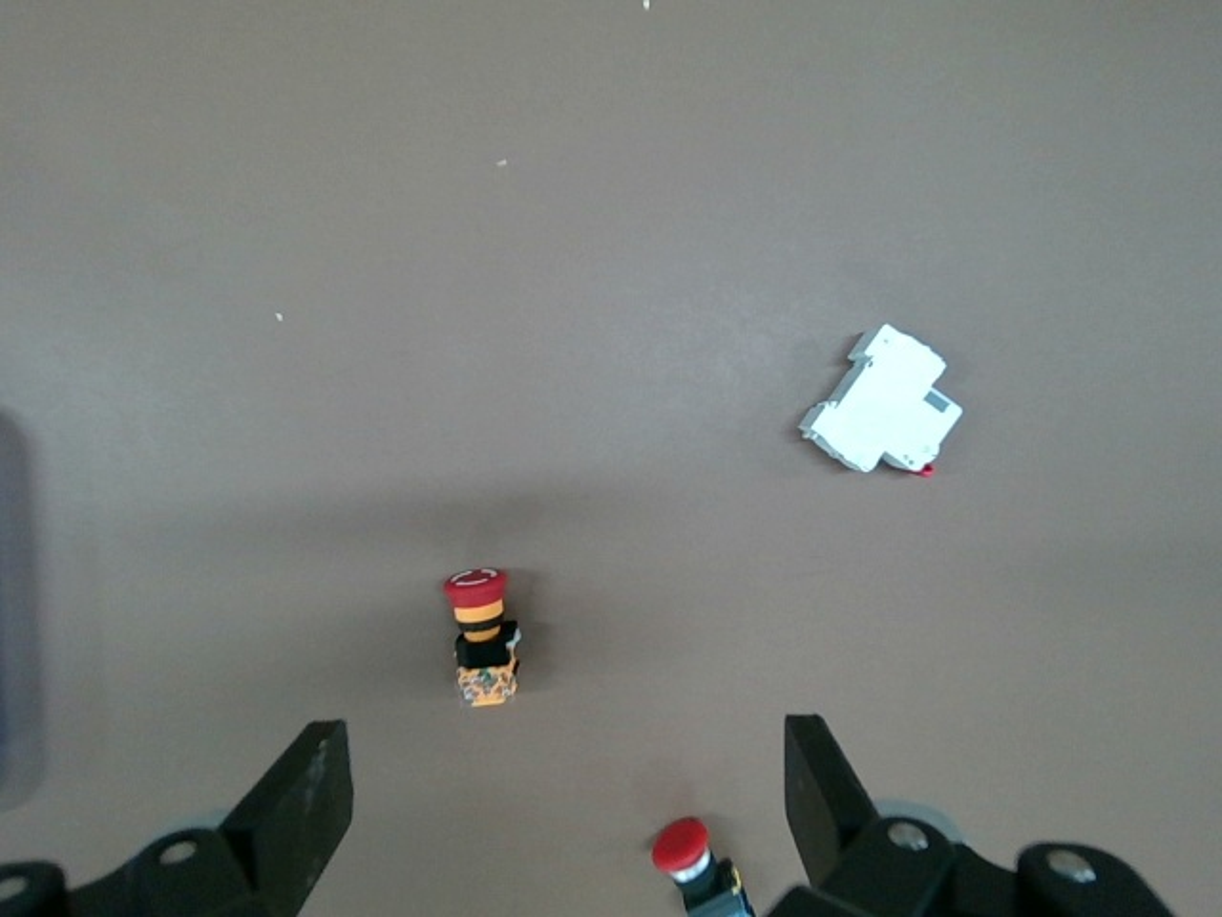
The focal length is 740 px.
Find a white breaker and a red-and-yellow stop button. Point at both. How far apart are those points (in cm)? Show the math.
White breaker: at (881, 402), depth ~ 41.9 cm
Red-and-yellow stop button: at (482, 637), depth ~ 43.9 cm
Difference across the image ~ 26.8 cm
Depth difference = 43.9 - 41.9 = 2.0 cm
Straight-line distance = sqrt(difference across the image**2 + depth difference**2) = sqrt(26.8**2 + 2.0**2) = 26.9 cm
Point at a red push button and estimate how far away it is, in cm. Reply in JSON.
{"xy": [682, 851], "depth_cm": 44.6}
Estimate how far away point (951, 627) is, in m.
0.46
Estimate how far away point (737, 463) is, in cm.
45.6
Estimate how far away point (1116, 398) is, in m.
0.45
